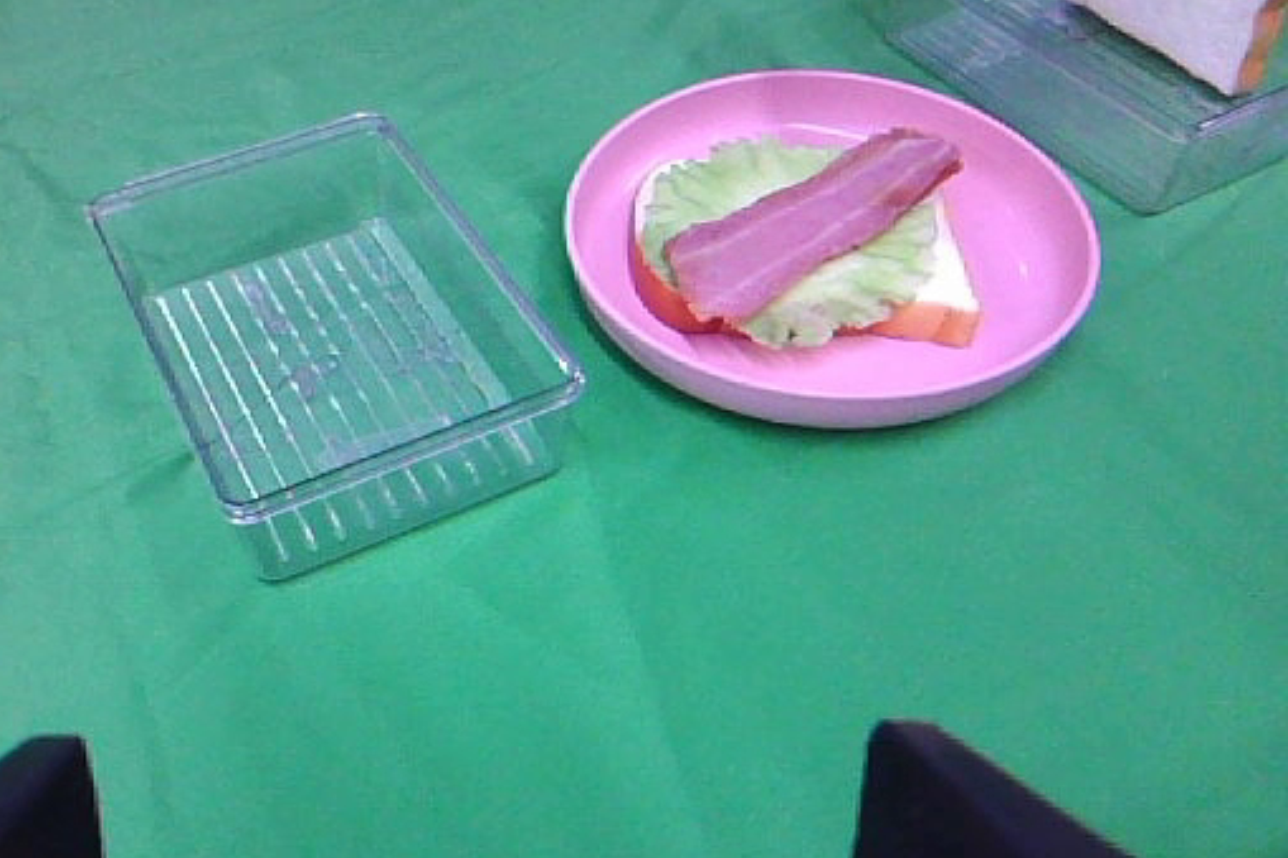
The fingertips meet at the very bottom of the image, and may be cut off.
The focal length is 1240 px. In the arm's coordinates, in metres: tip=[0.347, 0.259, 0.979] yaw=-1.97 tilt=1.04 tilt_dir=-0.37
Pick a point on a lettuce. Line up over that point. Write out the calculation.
Lettuce: at (859, 289)
Going straight down, the gripper lands: below the image
Offset right in the image: about 0.147 m
Offset up in the image: about 0.318 m
Image right, in the arm's axes = (cos(yaw), sin(yaw)) = (cos(-1.97), sin(-1.97)) = (-0.389, -0.921)
Image up, in the arm's axes = (-sin(yaw), cos(yaw)) = (0.921, -0.389)
Move = offset right * image right + offset up * image up = 0.147 * (-0.389, -0.921) + 0.318 * (0.921, -0.389) = (0.236, -0.259) m
Target = tip + move = (0.347, 0.259) + (0.236, -0.259) = (0.583, 0.000) m
Distance to move = sqrt(0.236^2 + (-0.259)^2) = 0.350 m
Already lined up (within 0.02 m)? 0.350 >= 0.02, so no
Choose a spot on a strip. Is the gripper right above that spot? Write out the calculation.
Strip: at (740, 259)
Going straight down, the gripper lands: below the image
Offset right in the image: about 0.102 m
Offset up in the image: about 0.332 m
Image right, in the arm's axes = (cos(yaw), sin(yaw)) = (cos(-1.97), sin(-1.97)) = (-0.389, -0.921)
Image up, in the arm's axes = (-sin(yaw), cos(yaw)) = (0.921, -0.389)
Move = offset right * image right + offset up * image up = 0.102 * (-0.389, -0.921) + 0.332 * (0.921, -0.389) = (0.266, -0.223) m
Target = tip + move = (0.347, 0.259) + (0.266, -0.223) = (0.613, 0.036) m
Distance to move = sqrt(0.266^2 + (-0.223)^2) = 0.347 m
Lined up (within 0.02 m)? 0.347 >= 0.02, so no
